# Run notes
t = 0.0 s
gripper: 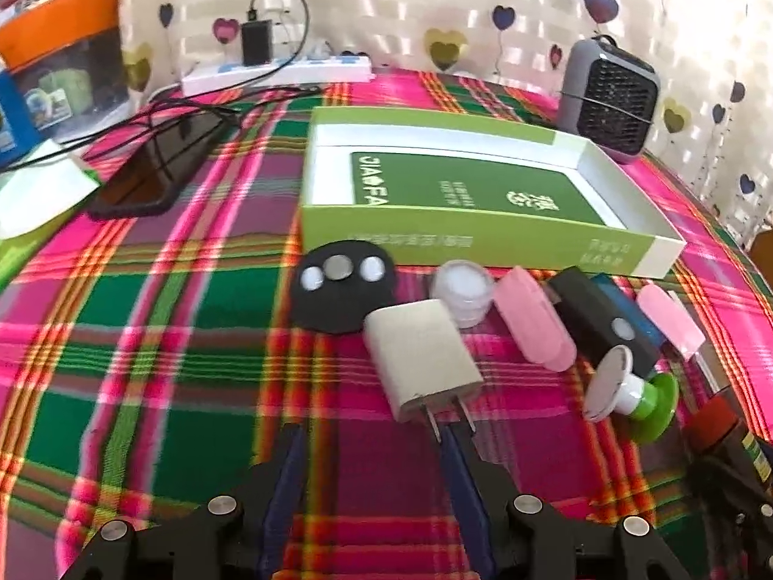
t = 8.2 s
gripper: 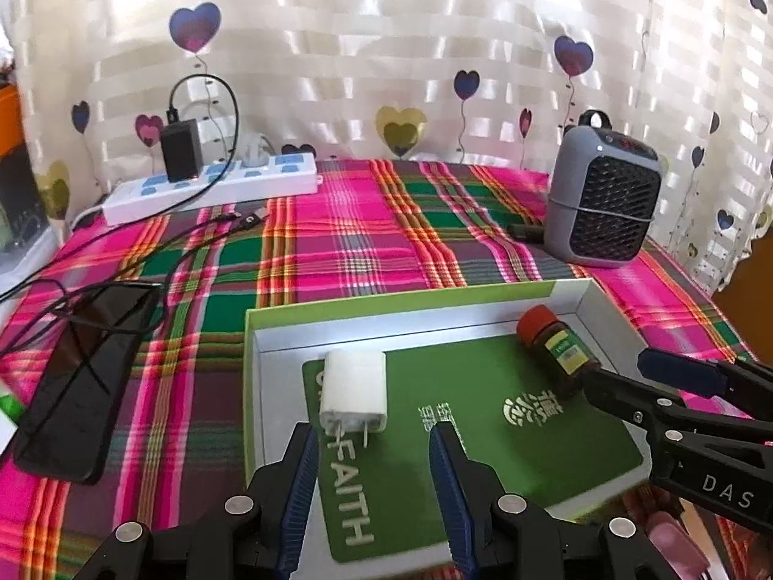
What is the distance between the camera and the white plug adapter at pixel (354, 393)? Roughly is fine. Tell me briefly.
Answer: The white plug adapter at pixel (354, 393) appears at a camera distance of 7 inches.
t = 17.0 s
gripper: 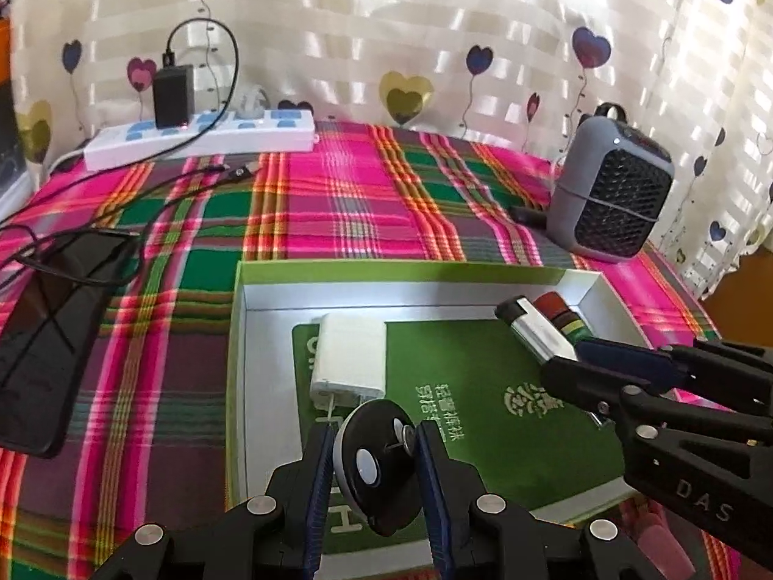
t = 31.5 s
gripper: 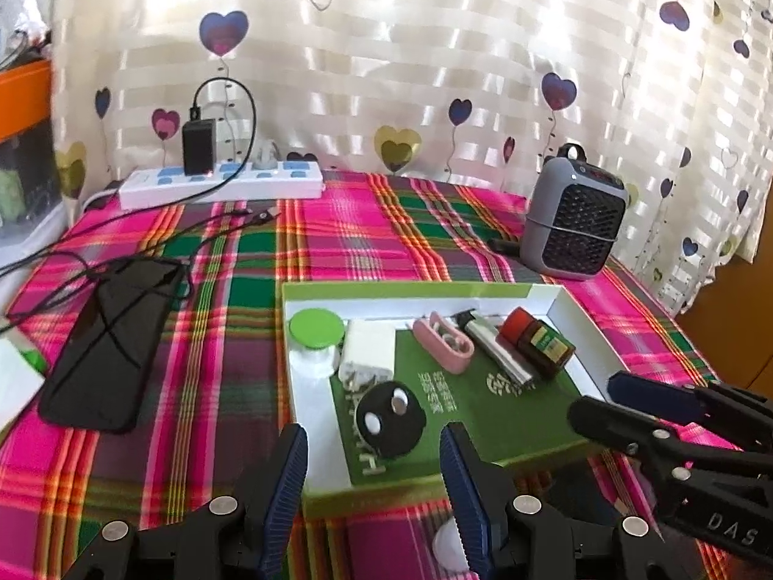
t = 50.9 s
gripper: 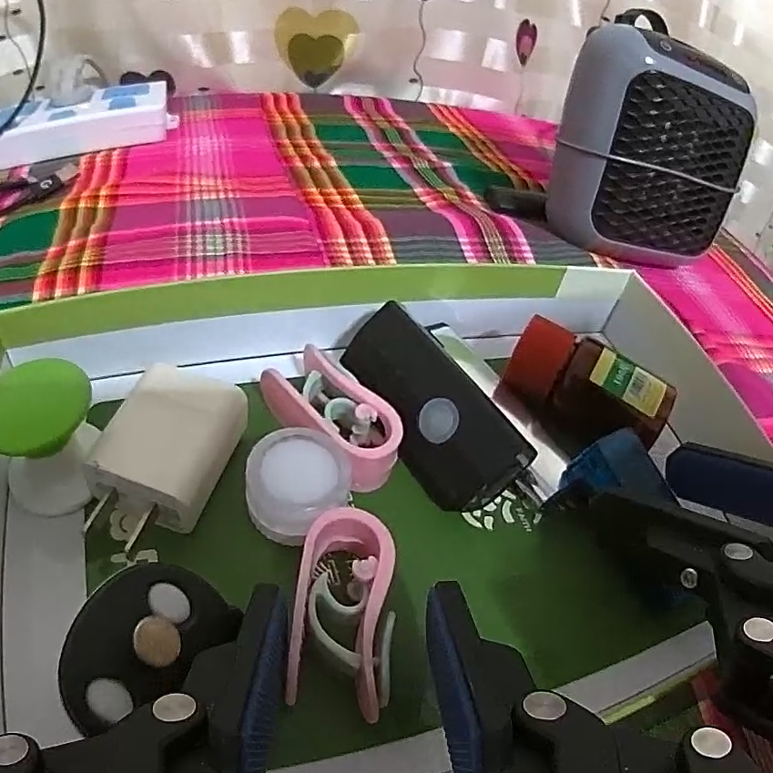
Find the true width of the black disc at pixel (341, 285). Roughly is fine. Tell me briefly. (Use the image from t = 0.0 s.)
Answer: Edge to edge, the black disc at pixel (341, 285) spans 2 inches.
